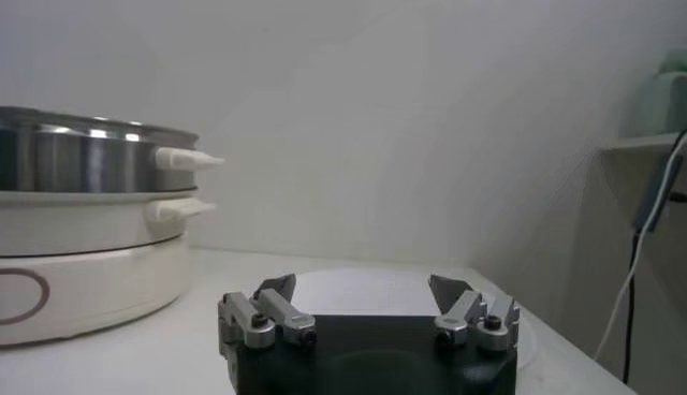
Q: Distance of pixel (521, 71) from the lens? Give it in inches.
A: 28.9 in.
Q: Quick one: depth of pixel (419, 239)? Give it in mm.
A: 767 mm.
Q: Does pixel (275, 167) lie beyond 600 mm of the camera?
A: Yes.
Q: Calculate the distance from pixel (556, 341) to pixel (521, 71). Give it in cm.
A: 55.1 cm.
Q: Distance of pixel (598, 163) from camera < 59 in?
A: Yes.
